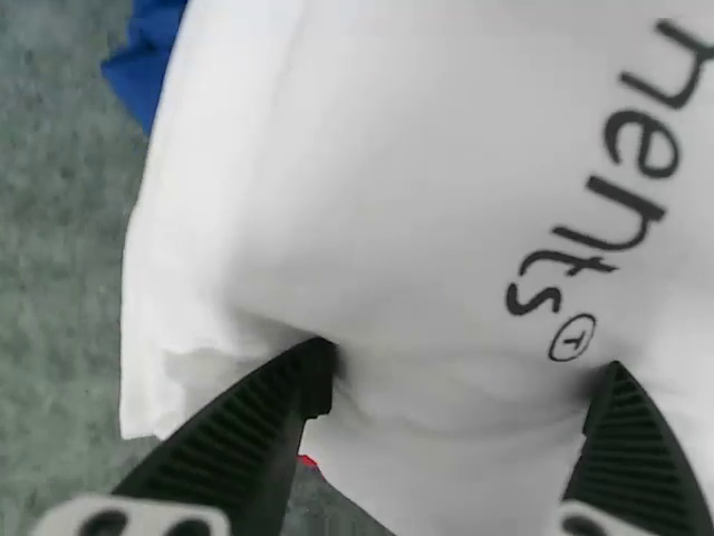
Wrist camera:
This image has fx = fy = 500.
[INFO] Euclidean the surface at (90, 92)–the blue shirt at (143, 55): 1.3 inches.
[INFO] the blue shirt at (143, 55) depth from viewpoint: 5.4 inches.
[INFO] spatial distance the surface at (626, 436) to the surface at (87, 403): 6.9 inches.
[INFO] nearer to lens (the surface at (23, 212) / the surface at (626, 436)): The surface at (626, 436).
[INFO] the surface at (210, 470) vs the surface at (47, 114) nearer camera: The surface at (210, 470).
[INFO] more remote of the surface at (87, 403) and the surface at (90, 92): The surface at (87, 403).
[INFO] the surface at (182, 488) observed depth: 3.2 inches.
